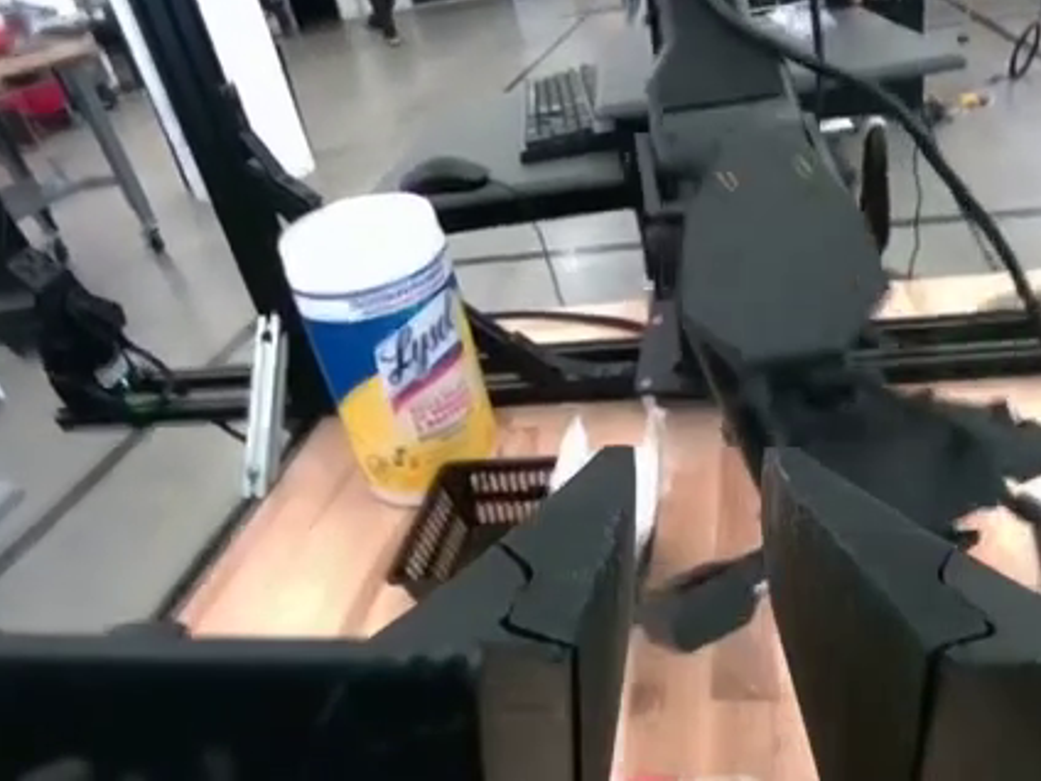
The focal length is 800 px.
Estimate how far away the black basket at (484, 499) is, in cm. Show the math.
Real size ≈ 11.3 cm
Opposite edges: (394, 562), (532, 457)
Apparent size = √((532 - 394)² + (562 - 457)²) = 173 px
Depth = focal length × real size / apparent size = 800 × 11.3 / 173 = 52.3 cm
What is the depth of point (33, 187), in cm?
349.1
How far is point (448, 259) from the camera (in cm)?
55.0
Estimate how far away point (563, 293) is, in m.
2.626
